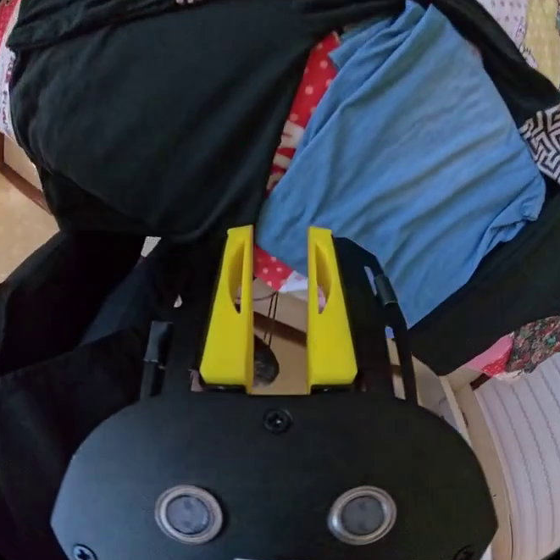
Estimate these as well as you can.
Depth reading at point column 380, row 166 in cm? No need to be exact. ~15 centimetres
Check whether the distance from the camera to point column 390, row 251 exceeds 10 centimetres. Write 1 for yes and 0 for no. 1
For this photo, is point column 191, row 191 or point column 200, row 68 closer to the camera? point column 200, row 68
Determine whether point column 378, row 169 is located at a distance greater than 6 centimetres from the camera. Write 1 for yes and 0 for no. 1
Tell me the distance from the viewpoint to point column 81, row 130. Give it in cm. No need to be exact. ~14 centimetres
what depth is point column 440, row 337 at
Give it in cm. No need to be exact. ~24 centimetres
